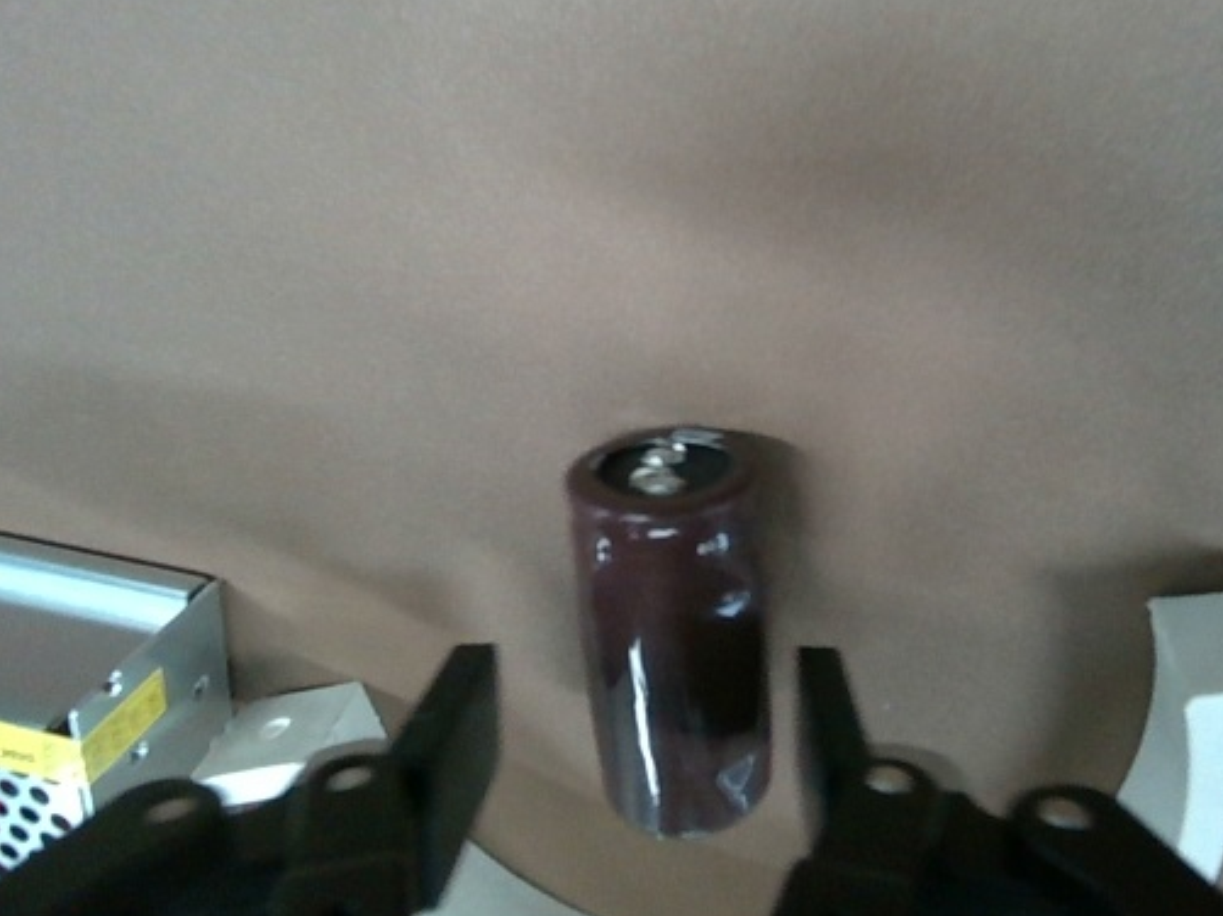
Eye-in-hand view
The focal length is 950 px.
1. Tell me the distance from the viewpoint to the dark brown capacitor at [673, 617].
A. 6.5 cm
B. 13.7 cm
B
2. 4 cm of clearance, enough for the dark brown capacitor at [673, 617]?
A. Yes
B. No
A
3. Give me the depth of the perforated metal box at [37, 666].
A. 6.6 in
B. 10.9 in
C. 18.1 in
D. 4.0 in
A
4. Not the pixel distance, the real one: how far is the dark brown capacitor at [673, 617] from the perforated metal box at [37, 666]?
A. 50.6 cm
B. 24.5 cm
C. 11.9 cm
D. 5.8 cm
C
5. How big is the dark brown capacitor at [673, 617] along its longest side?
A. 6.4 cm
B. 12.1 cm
A
